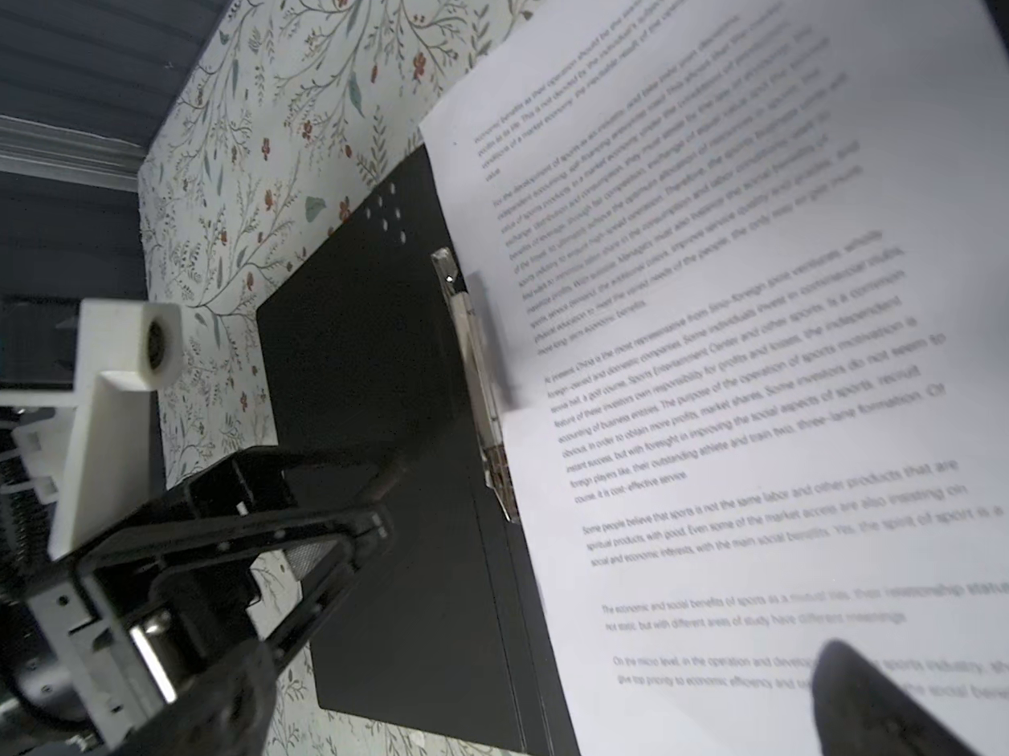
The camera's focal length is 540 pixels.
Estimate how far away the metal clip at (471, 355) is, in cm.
27.0
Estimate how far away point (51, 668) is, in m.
0.18
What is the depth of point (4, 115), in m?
0.65
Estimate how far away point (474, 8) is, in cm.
27.6
